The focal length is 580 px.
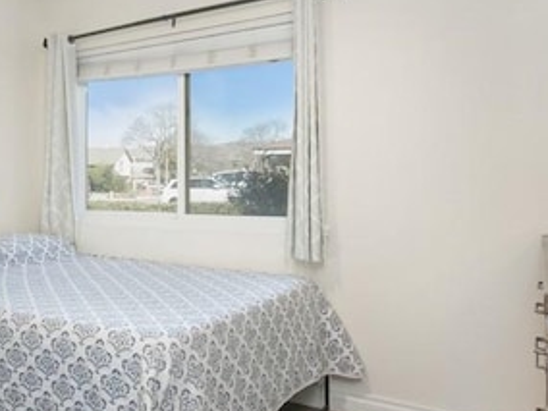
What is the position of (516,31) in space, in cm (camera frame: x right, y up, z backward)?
(103, 78, -283)

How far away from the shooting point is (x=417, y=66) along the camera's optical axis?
119 inches

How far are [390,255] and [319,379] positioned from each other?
2.31ft

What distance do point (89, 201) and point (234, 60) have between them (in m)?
1.50

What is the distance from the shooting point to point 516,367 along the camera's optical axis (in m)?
2.94

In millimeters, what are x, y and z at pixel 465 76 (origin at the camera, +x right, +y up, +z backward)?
(849, 610, -2928)

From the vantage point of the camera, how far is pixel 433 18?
297 cm

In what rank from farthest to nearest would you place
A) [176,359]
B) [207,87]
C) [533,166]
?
[207,87] → [533,166] → [176,359]

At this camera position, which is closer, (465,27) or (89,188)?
(465,27)

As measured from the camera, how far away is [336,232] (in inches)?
126

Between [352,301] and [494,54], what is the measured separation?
1353 mm

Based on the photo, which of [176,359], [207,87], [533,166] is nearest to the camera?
[176,359]

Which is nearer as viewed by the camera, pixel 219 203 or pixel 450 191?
pixel 450 191

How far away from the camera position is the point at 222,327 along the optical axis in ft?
7.10

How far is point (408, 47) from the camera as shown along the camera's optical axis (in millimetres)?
3024

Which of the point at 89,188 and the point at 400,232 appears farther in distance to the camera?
the point at 89,188

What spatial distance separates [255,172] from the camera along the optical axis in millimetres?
3519

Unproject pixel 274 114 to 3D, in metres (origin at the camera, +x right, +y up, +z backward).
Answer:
(-0.02, 0.54, -3.48)

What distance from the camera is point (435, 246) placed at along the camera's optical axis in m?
3.03

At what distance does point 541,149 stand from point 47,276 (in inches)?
93.2

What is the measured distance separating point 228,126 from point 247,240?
72 centimetres

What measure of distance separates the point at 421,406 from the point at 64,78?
113 inches

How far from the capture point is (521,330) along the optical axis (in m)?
2.92
